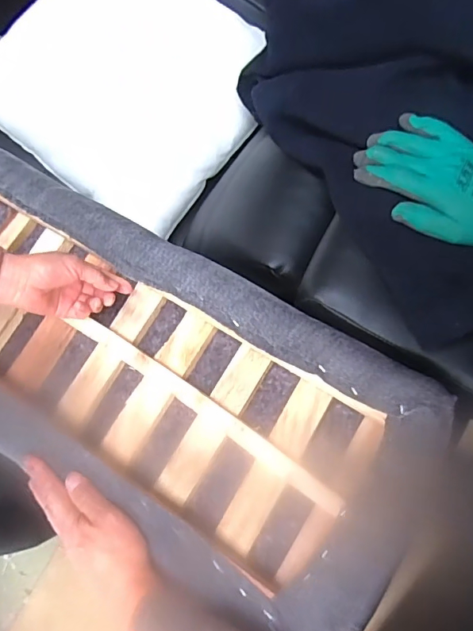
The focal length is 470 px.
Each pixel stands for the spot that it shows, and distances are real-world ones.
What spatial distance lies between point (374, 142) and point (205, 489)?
0.443m

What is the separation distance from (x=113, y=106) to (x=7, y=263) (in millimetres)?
546

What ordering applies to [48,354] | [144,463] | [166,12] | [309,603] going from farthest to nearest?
[166,12] → [48,354] → [144,463] → [309,603]

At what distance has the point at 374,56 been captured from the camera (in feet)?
1.896

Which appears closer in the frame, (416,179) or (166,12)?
(416,179)

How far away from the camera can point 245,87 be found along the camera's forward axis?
803 mm

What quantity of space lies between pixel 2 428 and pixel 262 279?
14.37 inches

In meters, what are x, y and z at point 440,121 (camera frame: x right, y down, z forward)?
(0.225, -0.213, 0.528)

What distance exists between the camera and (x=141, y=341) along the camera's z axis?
59.6cm

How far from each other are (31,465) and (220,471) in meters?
0.205

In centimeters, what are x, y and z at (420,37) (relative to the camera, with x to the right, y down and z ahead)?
(20.5, -30.9, 53.6)

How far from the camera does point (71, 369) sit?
64.0cm

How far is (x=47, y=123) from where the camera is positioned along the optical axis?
873 mm

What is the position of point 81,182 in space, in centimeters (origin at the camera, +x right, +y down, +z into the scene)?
(-29.5, -24.9, 88.4)

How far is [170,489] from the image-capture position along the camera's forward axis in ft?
1.703

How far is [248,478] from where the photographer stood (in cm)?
50.7

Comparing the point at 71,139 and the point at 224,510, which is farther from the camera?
the point at 71,139

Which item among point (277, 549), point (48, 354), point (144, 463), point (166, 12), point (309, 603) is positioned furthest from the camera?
point (166, 12)

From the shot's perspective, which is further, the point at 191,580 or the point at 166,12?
the point at 166,12

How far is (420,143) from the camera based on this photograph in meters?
0.528

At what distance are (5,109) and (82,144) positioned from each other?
0.151 meters

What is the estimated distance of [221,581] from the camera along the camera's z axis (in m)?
0.436

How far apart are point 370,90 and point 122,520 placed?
0.571 m
